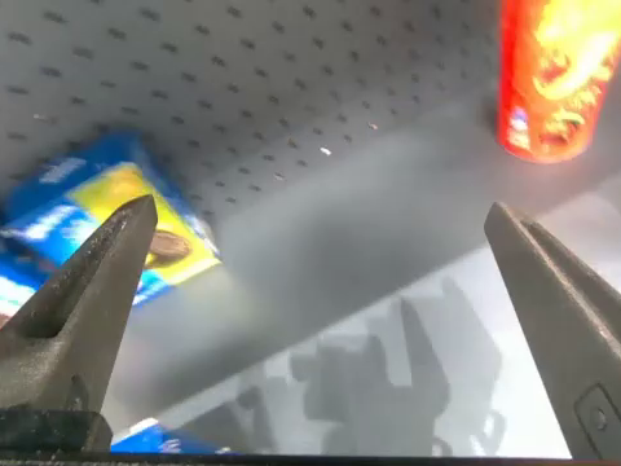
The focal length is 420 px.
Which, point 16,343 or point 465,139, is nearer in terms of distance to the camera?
point 16,343

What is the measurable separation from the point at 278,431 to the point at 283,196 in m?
0.222

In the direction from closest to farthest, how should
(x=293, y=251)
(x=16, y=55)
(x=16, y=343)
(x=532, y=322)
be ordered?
(x=16, y=343) < (x=532, y=322) < (x=16, y=55) < (x=293, y=251)

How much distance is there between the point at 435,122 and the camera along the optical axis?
42.0 centimetres

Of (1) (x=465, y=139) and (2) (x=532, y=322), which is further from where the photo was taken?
(1) (x=465, y=139)

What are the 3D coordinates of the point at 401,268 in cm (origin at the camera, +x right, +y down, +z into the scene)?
(7.2, 2.8, 33.6)

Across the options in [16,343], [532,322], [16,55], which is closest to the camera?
[16,343]

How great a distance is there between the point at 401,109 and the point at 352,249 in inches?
6.12

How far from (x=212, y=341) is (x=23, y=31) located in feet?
0.837

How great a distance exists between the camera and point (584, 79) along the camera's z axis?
11.56 inches

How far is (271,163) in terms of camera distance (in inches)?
16.00

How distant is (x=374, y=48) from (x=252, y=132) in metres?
0.125

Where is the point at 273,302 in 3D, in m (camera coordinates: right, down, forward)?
(-0.030, 0.058, 0.352)

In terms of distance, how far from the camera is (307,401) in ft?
0.962

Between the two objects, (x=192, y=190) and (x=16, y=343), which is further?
(x=192, y=190)

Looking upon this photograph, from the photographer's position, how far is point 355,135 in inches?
16.52

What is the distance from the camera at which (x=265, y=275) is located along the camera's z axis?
0.371 meters

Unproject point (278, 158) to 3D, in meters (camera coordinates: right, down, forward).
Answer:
(-0.030, -0.071, 0.405)

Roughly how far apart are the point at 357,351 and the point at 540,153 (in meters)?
0.217

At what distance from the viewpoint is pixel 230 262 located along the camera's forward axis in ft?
1.294

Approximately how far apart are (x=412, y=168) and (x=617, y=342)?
33.0cm

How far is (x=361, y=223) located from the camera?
14.74 inches

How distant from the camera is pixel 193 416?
31.1cm
